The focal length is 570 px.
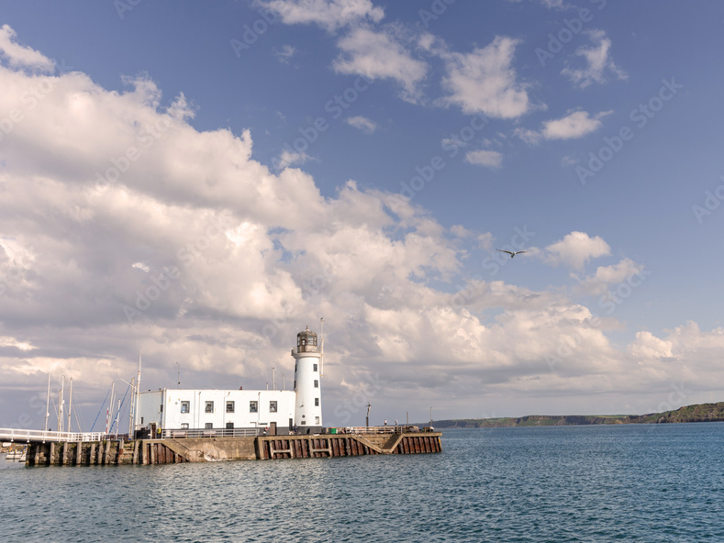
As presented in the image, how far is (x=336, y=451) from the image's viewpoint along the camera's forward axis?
3136 inches

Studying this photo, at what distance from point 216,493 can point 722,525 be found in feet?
123

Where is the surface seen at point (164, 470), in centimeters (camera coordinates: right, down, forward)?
(-2235, 2263, 6473)

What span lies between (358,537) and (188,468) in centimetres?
3931

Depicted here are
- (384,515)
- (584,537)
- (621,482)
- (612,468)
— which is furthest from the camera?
(612,468)

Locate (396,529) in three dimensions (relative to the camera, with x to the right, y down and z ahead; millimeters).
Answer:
(2157, 15917, 34650)

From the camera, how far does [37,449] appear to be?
77.6 metres

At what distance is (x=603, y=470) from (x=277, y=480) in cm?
3905

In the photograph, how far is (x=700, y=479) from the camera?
5732 centimetres

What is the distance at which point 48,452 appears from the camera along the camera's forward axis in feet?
251

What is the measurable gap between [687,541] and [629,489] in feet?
68.8

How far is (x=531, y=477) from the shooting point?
201 feet

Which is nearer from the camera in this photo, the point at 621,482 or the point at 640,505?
the point at 640,505

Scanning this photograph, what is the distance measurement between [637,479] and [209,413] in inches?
2085

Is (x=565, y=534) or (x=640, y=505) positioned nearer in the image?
(x=565, y=534)

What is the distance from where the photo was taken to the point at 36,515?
134 feet

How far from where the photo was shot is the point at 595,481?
56.9m

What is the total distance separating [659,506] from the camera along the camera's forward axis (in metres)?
41.2

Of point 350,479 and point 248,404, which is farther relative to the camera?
point 248,404

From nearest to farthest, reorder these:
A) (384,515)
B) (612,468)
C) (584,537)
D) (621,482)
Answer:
(584,537) < (384,515) < (621,482) < (612,468)

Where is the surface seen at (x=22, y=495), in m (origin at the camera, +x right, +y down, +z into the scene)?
(-29.50, 19.58, 49.95)

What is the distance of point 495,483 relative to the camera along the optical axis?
55.9m

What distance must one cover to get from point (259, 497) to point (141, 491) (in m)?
11.8
